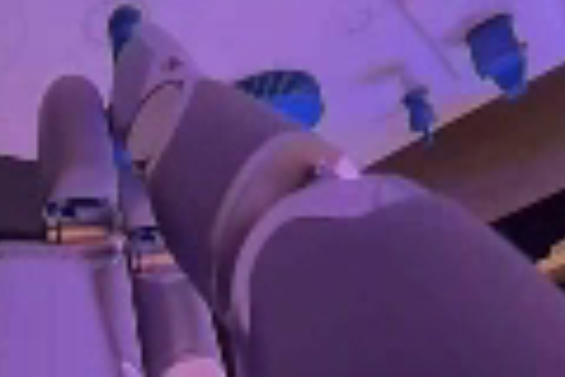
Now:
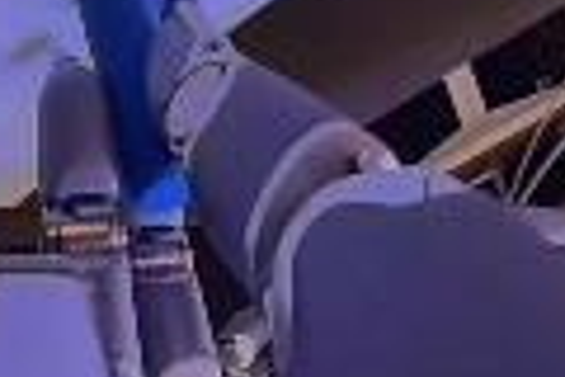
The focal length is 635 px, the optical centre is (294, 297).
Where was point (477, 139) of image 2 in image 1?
out of view
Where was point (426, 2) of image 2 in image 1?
out of view
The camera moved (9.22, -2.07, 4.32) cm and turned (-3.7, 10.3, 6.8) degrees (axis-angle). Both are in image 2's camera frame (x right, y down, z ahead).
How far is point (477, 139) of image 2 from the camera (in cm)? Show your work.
In image 1: out of view, so can't triangulate
Depth by eye ≈ 160.1 cm
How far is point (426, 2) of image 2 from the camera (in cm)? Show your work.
In image 1: out of view, so can't triangulate
Depth by eye ≈ 45.6 cm
